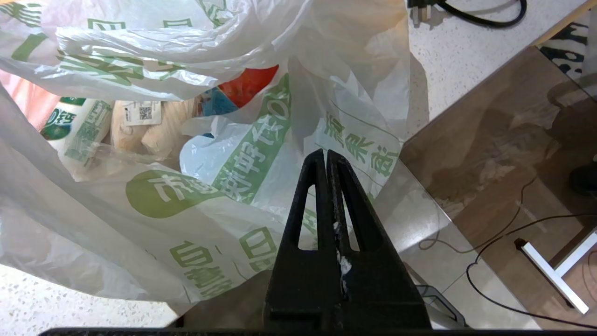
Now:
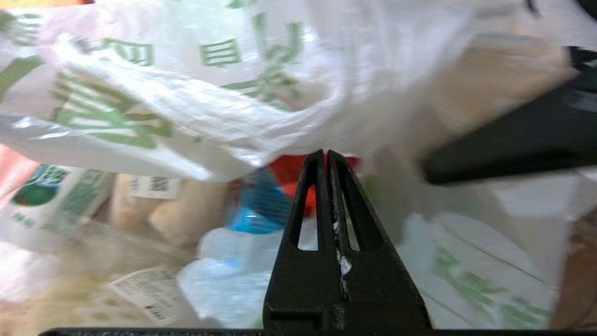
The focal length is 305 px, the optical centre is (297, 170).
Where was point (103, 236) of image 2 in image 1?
[111, 155]
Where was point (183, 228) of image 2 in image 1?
[168, 143]
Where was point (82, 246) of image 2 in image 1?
[98, 164]
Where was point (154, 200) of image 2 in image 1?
[143, 126]
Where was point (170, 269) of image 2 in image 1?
[163, 172]
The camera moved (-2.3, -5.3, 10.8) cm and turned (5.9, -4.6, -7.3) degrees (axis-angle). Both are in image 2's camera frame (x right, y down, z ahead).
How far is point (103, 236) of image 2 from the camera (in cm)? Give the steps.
In image 1: (111, 155)
Lens distortion: small
Corrected for the turn = (111, 155) rotated by (-5.9, 4.6, 7.3) degrees = (145, 165)
Disparity in y = 165 - 236 = -71 px
Pixels from centre = 165 - 170 = -5 px
Depth = (focal length * move down - pixels from centre * move ahead) / disparity = (305 * (-5.3) - (-5) * 10.8) / (-71) = (-1616.5 - (-54)) / (-71) = -1562.5 / (-71) = 22.0 cm
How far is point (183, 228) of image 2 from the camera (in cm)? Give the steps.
In image 1: (168, 143)
Lens distortion: small
Corrected for the turn = (168, 143) rotated by (-5.9, 4.6, 7.3) degrees = (199, 161)
Disparity in y = 161 - 228 = -67 px
Pixels from centre = 161 - 170 = -9 px
Depth = (focal length * move down - pixels from centre * move ahead) / disparity = (305 * (-5.3) - (-9) * 10.8) / (-67) = (-1616.5 - (-97.2)) / (-67) = -1519.3 / (-67) = 22.7 cm
